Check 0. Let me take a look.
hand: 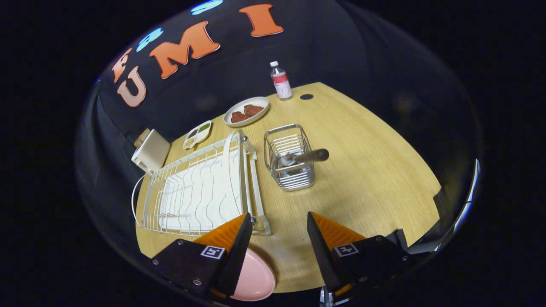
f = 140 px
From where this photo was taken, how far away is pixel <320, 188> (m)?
Around 0.229 m.
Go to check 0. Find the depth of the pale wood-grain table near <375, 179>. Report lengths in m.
0.206 m.
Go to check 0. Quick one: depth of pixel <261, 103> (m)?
The camera is 0.508 m from pixel <261, 103>.
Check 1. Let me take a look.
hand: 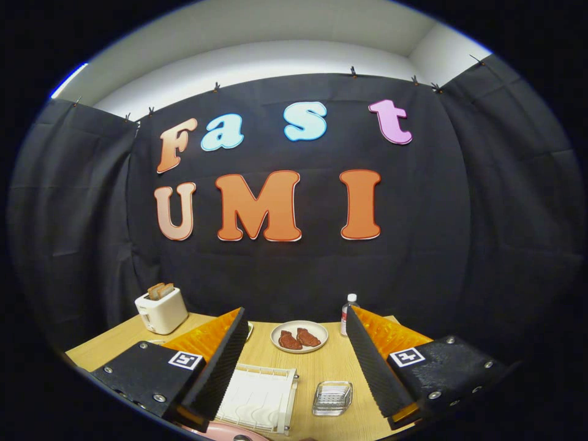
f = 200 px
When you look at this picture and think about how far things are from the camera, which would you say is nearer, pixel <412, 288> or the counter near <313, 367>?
That would be the counter near <313, 367>.
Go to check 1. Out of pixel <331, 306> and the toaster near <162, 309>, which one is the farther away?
Pixel <331, 306> is deeper.
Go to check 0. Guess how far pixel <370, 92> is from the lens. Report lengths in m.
0.605 m from the camera.
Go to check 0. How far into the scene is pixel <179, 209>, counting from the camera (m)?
Around 0.287 m.
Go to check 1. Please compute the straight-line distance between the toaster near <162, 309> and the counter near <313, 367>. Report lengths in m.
Roughly 0.524 m.
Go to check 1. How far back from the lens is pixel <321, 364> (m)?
Roughly 0.398 m.
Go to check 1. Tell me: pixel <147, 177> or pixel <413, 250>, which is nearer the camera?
Pixel <413, 250> sits closer.
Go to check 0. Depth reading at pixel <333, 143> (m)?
About 0.288 m.
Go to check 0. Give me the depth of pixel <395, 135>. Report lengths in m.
0.248 m or so.
